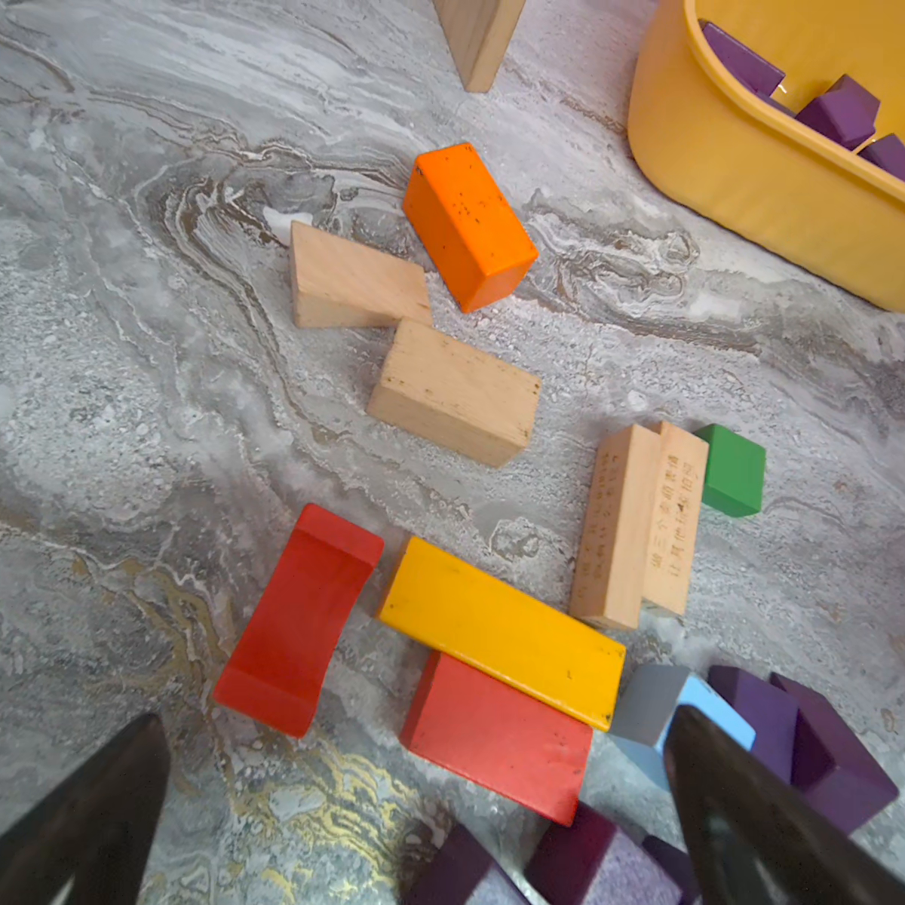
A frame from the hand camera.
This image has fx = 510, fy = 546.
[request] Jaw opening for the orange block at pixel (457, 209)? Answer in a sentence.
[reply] The estimated width of the orange block at pixel (457, 209) is 1.5 in.
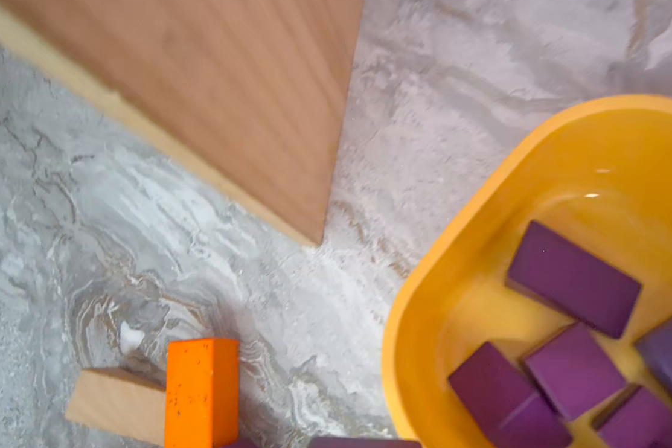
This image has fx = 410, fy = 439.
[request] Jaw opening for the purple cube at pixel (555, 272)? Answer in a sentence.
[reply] The estimated width of the purple cube at pixel (555, 272) is 1.2 in.
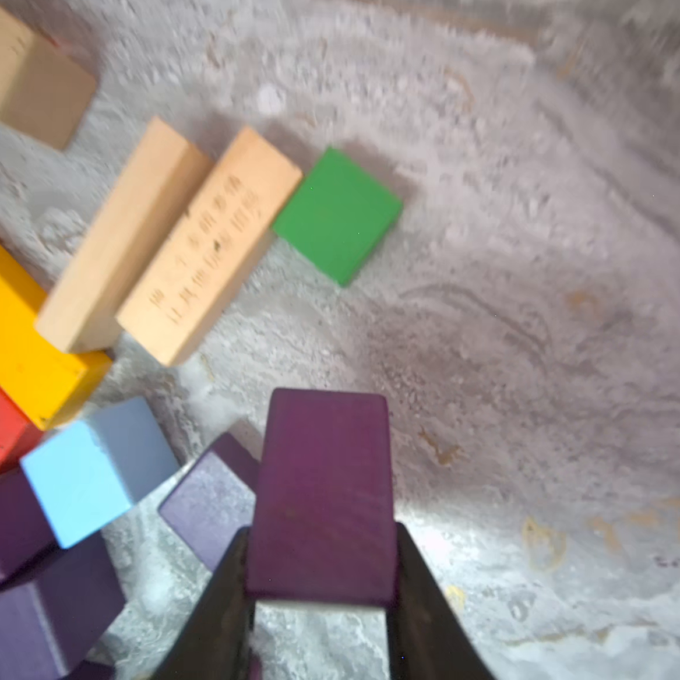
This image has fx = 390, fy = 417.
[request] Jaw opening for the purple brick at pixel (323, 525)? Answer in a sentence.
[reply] The estimated width of the purple brick at pixel (323, 525) is 1.1 in.
